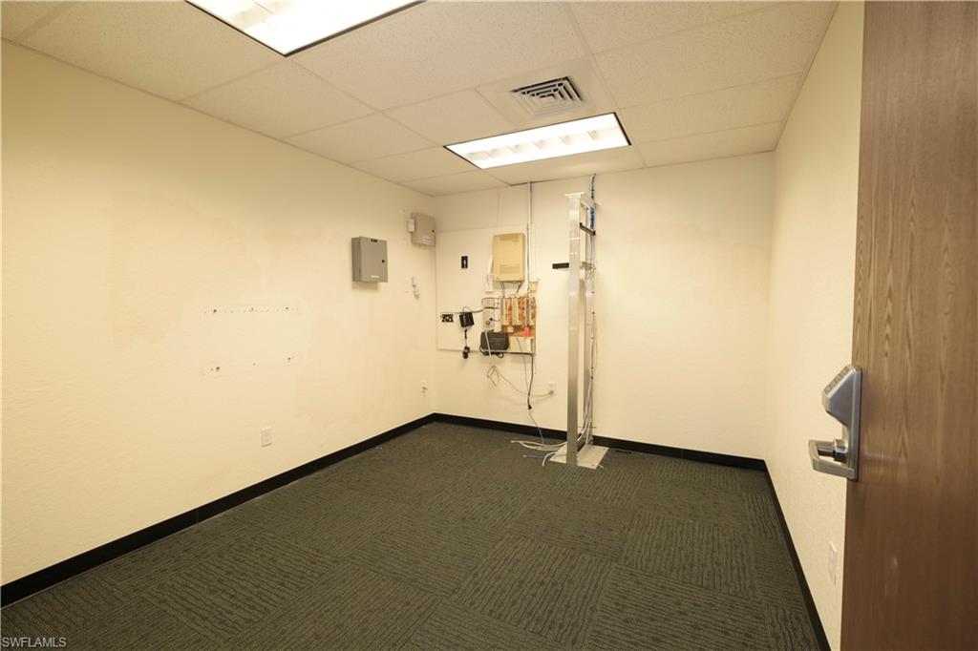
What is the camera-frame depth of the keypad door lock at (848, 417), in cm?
84.3
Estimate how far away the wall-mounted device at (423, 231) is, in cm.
417.8
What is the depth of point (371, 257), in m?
3.480
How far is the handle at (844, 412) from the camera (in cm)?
84.3
